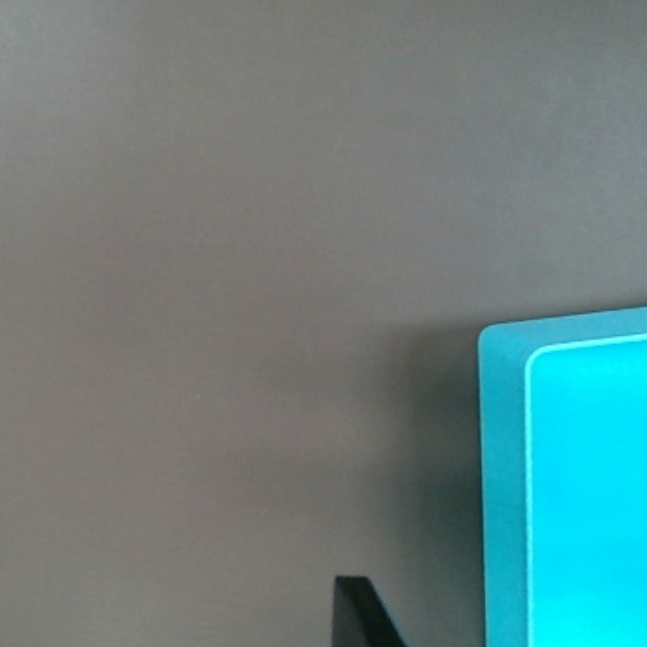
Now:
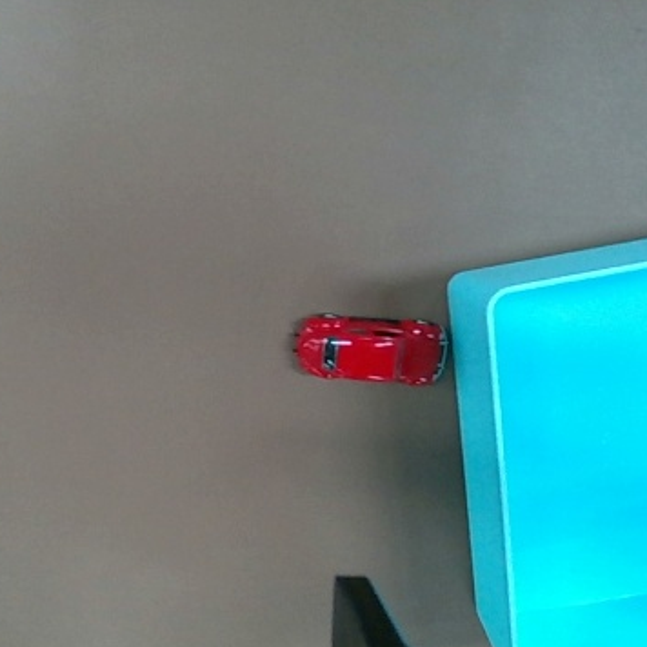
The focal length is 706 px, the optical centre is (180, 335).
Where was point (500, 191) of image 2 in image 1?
[537, 247]
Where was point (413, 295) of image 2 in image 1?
[443, 343]
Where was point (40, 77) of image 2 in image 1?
[94, 102]
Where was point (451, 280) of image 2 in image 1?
[483, 332]
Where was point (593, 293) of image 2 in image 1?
[620, 353]
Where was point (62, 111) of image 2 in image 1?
[113, 138]
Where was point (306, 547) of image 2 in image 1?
[318, 585]
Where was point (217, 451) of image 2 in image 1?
[237, 483]
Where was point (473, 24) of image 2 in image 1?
[522, 83]
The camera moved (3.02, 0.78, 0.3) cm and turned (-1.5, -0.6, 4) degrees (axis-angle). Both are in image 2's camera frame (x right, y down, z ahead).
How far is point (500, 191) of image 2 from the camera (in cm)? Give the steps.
Same point in image 1: (537, 247)
Lens distortion: small
Without the rotation = (537, 247) rotated by (1.5, 0.6, -4) degrees = (540, 202)
Shift in x = 540 - 500 = 40 px
Pixels from centre = 540 - 180 = 360 px
Depth = (focal length * move right - pixels from centre * move ahead) / shift = (706 * 3.02 - 360 * 0.3) / 40 = (2132.12 - 108) / 40 = 2024.12 / 40 = 50.6 cm
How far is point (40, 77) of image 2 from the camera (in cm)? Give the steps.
Same point in image 1: (94, 102)
Lens distortion: small
Without the rotation = (94, 102) rotated by (1.5, 0.6, -4) degrees = (84, 88)
Shift in x = 84 - 40 = 44 px
Pixels from centre = 84 - 180 = -96 px
Depth = (focal length * move right - pixels from centre * move ahead) / shift = (706 * 3.02 - (-96) * 0.3) / 44 = (2132.12 - (-28.8)) / 44 = 2160.92 / 44 = 49.1 cm
